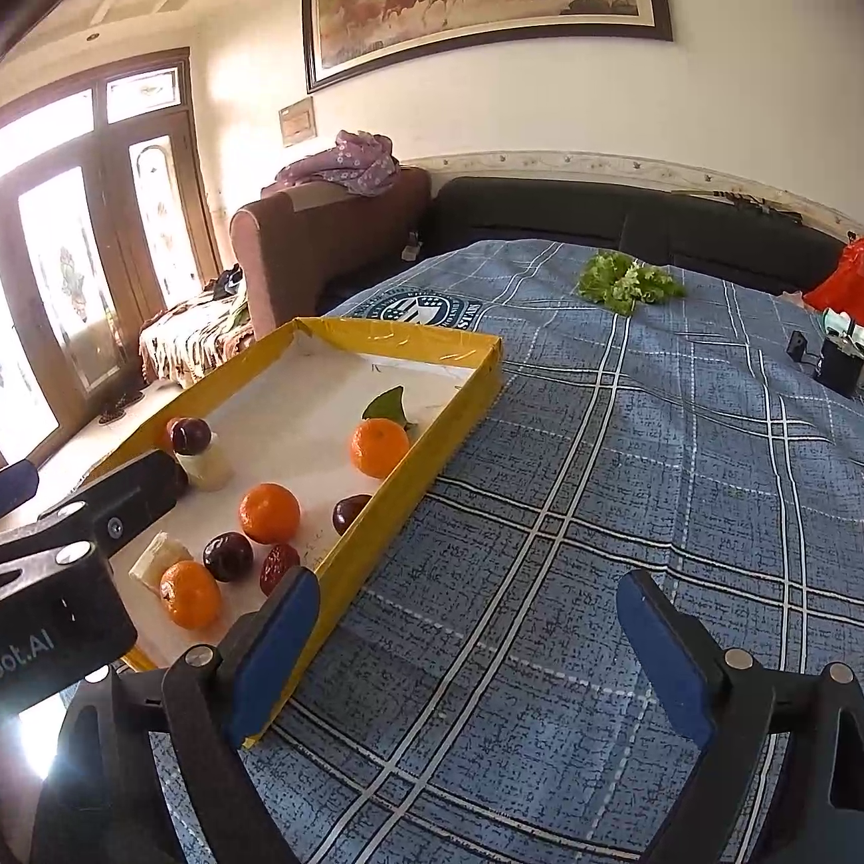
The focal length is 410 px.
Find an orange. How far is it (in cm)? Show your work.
Pixel: (379, 442)
Endpoints: (359, 469), (395, 422)
Apparent span = sqrt((395 - 359)^2 + (469 - 422)^2) = 59 px
Physical span ≈ 3.6 cm
Depth = focal length * physical span / apparent span = 410 * 3.6 / 59 = 25.0 cm
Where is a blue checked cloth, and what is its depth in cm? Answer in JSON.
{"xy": [478, 712], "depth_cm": 14.7}
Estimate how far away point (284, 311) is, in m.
1.283
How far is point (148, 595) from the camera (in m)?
0.180
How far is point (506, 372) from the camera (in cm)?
34.8
